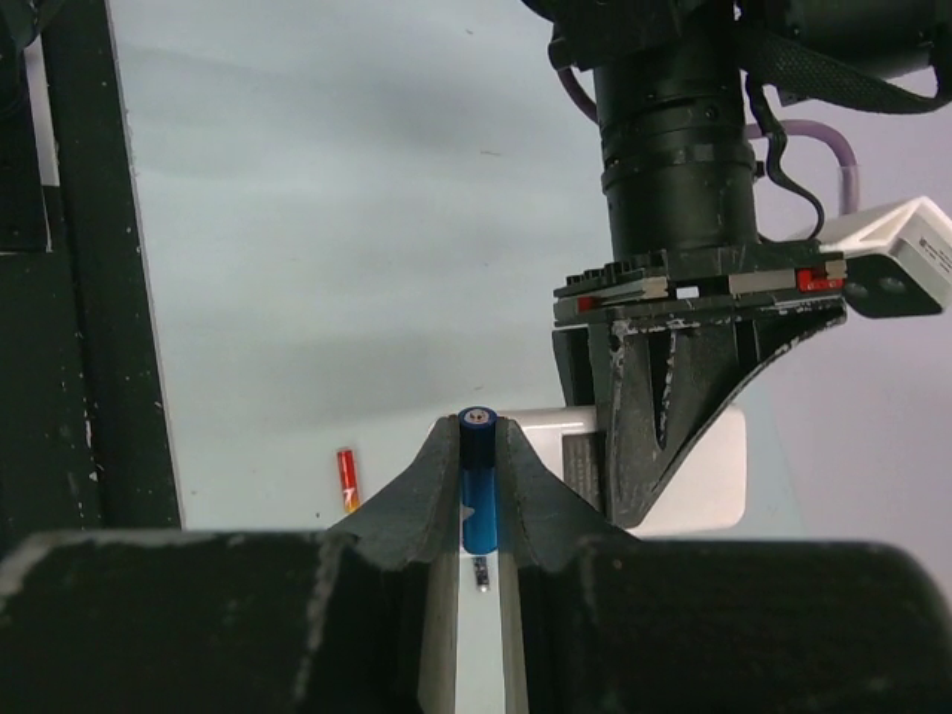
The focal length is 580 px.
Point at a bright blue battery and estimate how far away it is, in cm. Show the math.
Location: (478, 499)
Opposite edges: (478, 408), (478, 557)
Size in the image = 557 − 408 = 149 px
Actual size ≈ 3.9 cm
Depth = focal length × actual size ÷ size in the image = 580 × 3.9 ÷ 149 = 15.2 cm
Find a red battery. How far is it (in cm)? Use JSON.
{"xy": [347, 481], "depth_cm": 40.2}
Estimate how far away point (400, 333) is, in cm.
46.1
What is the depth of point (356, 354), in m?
0.434
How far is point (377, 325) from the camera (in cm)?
45.0
